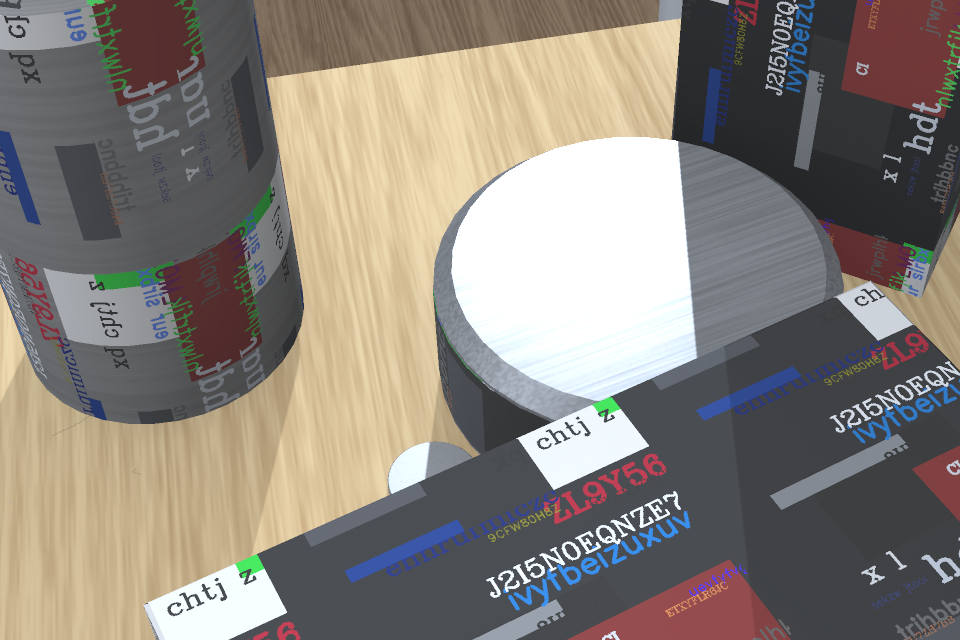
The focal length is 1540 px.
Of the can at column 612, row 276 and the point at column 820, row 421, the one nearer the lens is the point at column 820, row 421.
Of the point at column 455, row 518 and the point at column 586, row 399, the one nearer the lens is the point at column 455, row 518.
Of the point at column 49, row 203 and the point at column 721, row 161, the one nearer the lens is the point at column 49, row 203.
